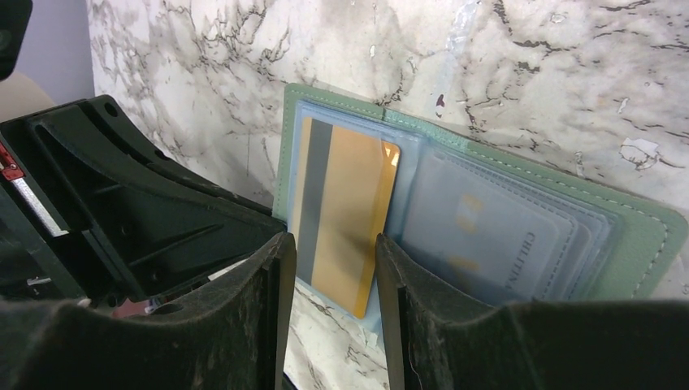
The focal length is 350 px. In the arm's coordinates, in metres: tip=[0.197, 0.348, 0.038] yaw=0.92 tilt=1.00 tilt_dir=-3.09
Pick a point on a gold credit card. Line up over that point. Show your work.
Gold credit card: pixel (344, 211)
Where the gripper would land: (357, 234)
Offset right in the picture ~ -0.007 m
Offset up in the picture ~ 0.010 m
Picture right, in the arm's axes = (cos(yaw), sin(yaw)) = (cos(0.92), sin(0.92)) = (0.606, 0.796)
Picture up, in the arm's axes = (-sin(yaw), cos(yaw)) = (-0.796, 0.606)
Move = offset right * picture right + offset up * picture up = -0.007 * (0.606, 0.796) + 0.010 * (-0.796, 0.606) = (-0.012, 0.000) m
Goal = tip + move = (0.197, 0.348) + (-0.012, 0.000) = (0.185, 0.348) m
Distance to move = sqrt((-0.012)**2 + 0.000**2) = 0.012 m
Lined up already (within 0.02 m)? 0.012 < 0.02, so yes
